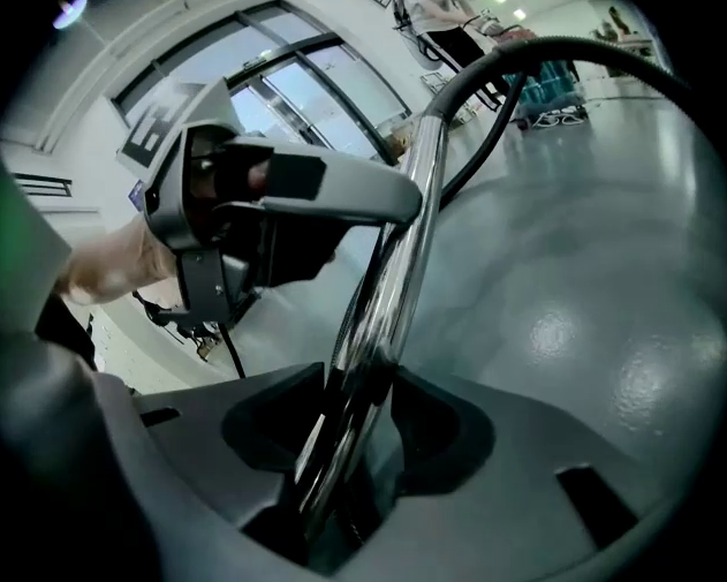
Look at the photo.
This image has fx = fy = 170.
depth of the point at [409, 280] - 3.8 in
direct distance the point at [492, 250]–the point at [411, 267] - 8.9 in
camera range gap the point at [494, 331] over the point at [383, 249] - 2.5 in
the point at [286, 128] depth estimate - 65.4 in
